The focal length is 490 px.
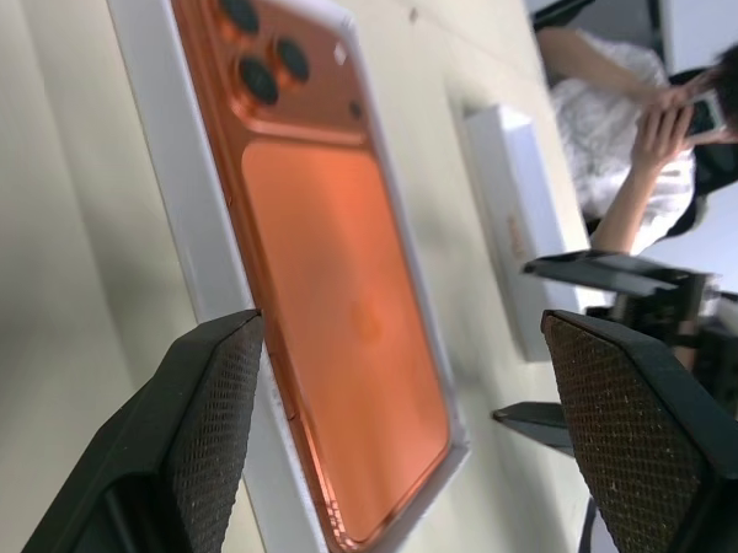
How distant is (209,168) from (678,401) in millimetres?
106

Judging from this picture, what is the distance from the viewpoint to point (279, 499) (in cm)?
12.2

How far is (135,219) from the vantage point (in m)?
0.117

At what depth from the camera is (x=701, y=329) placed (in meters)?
0.191

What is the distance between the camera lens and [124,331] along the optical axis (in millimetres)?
109

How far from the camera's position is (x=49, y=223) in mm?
100

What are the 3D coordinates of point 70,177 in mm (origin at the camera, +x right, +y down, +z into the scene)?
(-67, -22, 106)

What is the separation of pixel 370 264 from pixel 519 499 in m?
0.199

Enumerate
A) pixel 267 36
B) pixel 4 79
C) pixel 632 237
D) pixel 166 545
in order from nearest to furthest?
pixel 166 545, pixel 4 79, pixel 267 36, pixel 632 237

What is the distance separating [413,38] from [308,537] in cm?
28.2

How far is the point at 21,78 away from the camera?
0.102 metres

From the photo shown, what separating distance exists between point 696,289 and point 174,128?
0.650 ft

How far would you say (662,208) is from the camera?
1.082 meters

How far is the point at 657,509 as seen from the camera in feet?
0.216

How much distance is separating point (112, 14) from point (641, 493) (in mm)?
157

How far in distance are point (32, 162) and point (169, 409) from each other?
72mm

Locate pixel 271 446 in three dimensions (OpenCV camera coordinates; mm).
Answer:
(-25, 43, 121)

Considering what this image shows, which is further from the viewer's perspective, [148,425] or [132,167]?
[132,167]

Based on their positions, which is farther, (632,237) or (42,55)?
(632,237)

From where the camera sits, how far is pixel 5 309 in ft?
0.296

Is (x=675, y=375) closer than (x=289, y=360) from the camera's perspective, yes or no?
Yes

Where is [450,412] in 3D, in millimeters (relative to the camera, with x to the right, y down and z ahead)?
(34, 57, 203)

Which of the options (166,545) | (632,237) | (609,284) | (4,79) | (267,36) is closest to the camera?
(166,545)
